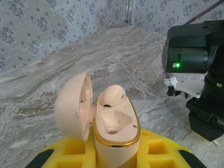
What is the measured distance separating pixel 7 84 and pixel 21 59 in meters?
0.106

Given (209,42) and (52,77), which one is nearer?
(209,42)

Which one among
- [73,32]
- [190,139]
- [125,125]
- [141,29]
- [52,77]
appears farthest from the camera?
[141,29]

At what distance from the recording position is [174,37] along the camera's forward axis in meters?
0.175

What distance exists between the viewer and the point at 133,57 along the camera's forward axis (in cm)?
49.8

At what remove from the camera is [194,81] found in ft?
0.821

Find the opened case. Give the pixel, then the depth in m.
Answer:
(115,122), 0.064 m

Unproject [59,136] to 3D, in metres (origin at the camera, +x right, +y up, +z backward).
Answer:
(-0.109, -0.111, -0.287)

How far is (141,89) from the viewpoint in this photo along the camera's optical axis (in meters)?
0.387

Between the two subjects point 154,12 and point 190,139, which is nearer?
point 190,139

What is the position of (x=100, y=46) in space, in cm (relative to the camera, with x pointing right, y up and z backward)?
(-4.4, 15.2, -55.4)

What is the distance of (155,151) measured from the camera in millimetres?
68

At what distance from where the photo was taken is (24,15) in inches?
16.39

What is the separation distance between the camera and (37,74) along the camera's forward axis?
1.407 ft

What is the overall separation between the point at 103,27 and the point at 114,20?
0.278 ft

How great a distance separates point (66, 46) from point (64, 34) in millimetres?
48

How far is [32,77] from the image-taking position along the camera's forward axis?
1.372 ft
